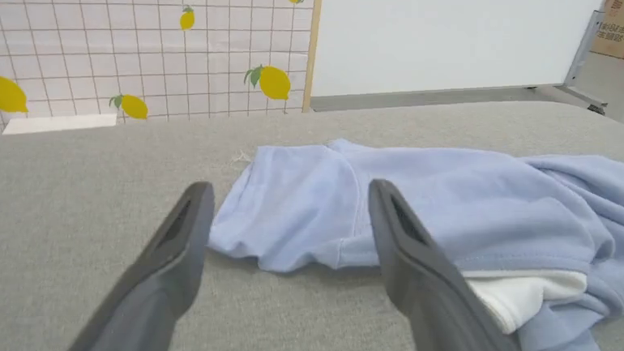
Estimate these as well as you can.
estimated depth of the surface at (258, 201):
296 millimeters.
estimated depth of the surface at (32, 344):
191 millimeters.
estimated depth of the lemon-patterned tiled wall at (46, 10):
711 millimeters.
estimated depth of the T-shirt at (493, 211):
250 millimeters.
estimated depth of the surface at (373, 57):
1230 millimeters.
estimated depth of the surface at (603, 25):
2373 millimeters.
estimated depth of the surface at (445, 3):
1219 millimeters.
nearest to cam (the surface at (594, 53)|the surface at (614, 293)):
The surface at (614, 293).
